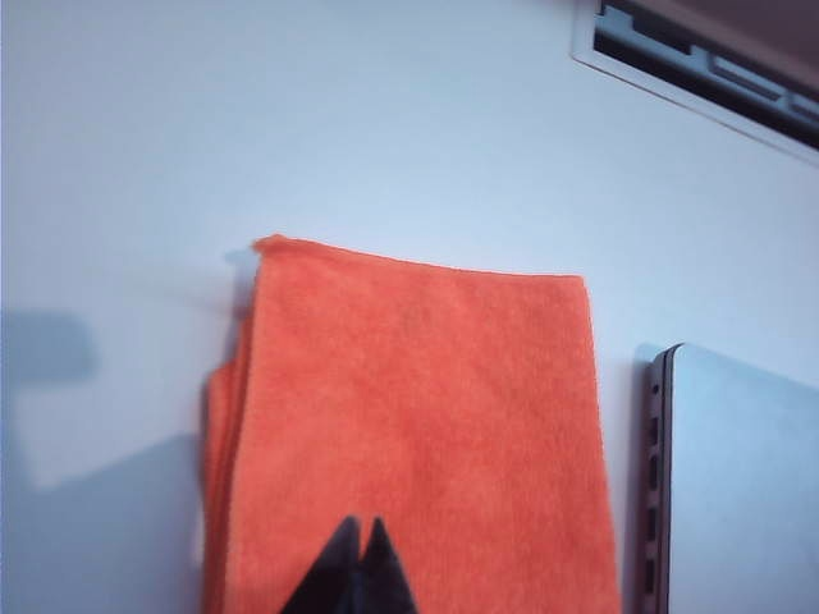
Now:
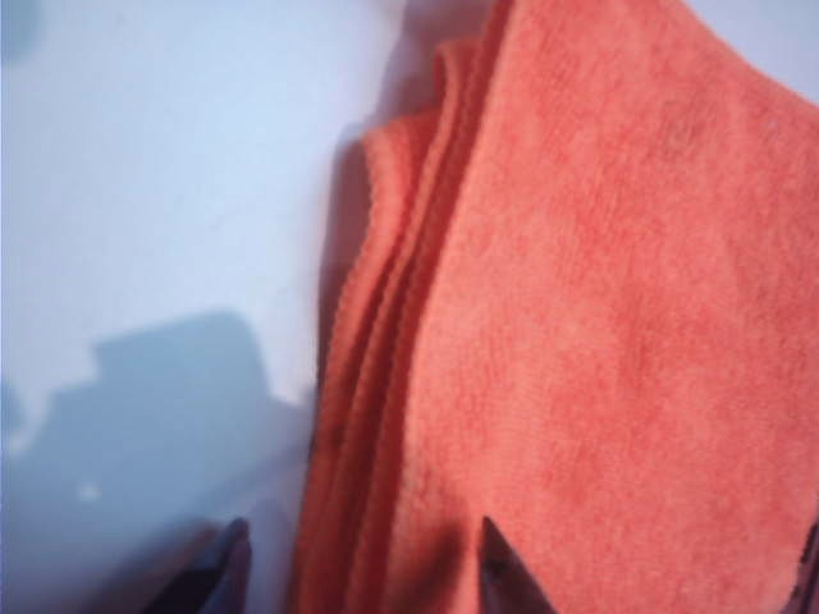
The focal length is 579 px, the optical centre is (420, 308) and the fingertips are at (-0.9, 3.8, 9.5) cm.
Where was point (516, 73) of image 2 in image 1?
[268, 324]
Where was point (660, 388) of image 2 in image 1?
[445, 473]
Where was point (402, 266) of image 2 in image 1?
[230, 435]
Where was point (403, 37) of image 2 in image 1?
[232, 321]
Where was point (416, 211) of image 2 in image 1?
[232, 405]
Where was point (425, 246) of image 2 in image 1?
[237, 421]
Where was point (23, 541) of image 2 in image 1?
out of view
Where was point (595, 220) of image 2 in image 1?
[366, 380]
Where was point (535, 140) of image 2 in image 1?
[298, 350]
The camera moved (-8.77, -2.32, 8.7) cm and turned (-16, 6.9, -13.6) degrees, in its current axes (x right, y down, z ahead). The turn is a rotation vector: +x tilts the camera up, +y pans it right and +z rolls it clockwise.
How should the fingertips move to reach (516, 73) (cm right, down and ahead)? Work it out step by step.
Match in image 1: (268, 324)
Lens distortion: small
With the camera's turn undone = (268, 324) rotated by (16, -6.9, 13.6) degrees = (203, 109)
Disparity in x = 203 - 516 = -313 px
Pixels from centre = 203 - 420 = -217 px
Depth = (focal length * move right - pixels from centre * move ahead) / disparity = (579 * (-8.77) - (-217) * 8.7) / (-313) = (-5077.83 - (-1887.9)) / (-313) = -3189.93 / (-313) = 10.2 cm
Right of the camera = (x - centre x) * depth / focal length = (516 - 420) * 10.2 / 579 = 1.7 cm
Down from the camera = (y - centre y) * depth / focal length = (73 - 308) * 10.2 / 579 = -4.1 cm
Offset = (right, down, depth) - fingertips = (1.7, -4.1, 10.2) - (-0.9, 3.8, 9.5) = (2.6, -7.9, 0.7) cm
Between the fingers? no
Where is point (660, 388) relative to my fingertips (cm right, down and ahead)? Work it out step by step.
Match in image 1: (445, 473)
Lens distortion: small
With the camera's turn undone = (445, 473) rotated by (16, -6.9, 13.6) degrees = (356, 302)
Disparity in x = 356 - 660 = -304 px
Pixels from centre = 356 - 420 = -64 px
Depth = (focal length * move right - pixels from centre * move ahead) / disparity = (579 * (-8.77) - (-64) * 8.7) / (-304) = (-5077.83 - (-556.8)) / (-304) = -4521.03 / (-304) = 14.9 cm
Right of the camera = (x - centre x) * depth / focal length = (660 - 420) * 14.9 / 579 = 6.2 cm
Down from the camera = (y - centre y) * depth / focal length = (388 - 308) * 14.9 / 579 = 2.1 cm
Offset = (right, down, depth) - fingertips = (6.2, 2.1, 14.9) - (-0.9, 3.8, 9.5) = (7.1, -1.7, 5.4) cm
Between the fingers? no
